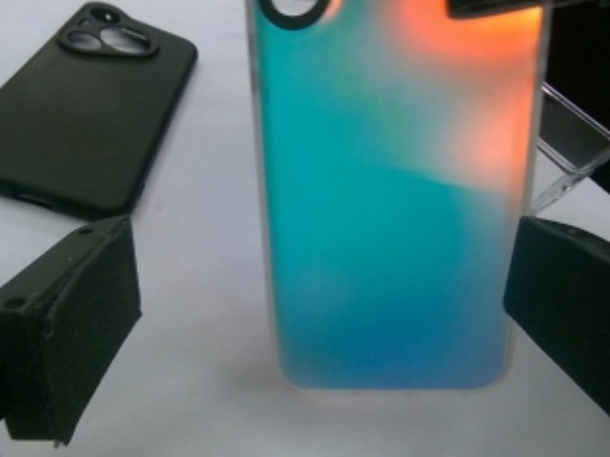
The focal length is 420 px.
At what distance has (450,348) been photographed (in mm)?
138

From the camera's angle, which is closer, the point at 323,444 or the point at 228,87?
the point at 323,444

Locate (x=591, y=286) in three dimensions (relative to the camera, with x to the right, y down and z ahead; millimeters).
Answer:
(53, 11, 81)

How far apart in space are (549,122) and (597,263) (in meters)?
0.246

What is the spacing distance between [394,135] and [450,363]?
7.7 cm

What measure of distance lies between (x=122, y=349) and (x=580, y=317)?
137 millimetres

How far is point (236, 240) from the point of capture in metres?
0.200

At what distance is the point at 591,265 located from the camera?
8.1cm

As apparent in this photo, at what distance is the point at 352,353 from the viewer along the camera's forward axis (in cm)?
13.9

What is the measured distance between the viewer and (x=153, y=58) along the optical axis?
0.818 feet

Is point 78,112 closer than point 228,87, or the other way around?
point 78,112

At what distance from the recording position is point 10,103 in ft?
0.606

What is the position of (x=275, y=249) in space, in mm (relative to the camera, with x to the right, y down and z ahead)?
(-9, 6, 128)

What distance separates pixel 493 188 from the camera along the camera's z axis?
0.122 m

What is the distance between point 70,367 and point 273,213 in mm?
70

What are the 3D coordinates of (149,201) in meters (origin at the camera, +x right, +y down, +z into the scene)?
(-0.074, -0.013, 0.194)

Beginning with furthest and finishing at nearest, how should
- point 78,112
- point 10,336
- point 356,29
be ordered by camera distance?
1. point 78,112
2. point 356,29
3. point 10,336

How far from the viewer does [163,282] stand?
0.170m

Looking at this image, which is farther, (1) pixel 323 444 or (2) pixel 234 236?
(2) pixel 234 236

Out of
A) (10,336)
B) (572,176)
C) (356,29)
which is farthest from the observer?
(572,176)

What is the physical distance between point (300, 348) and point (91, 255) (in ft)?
0.269

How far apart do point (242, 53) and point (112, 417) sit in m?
0.268

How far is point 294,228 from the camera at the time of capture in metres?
0.125
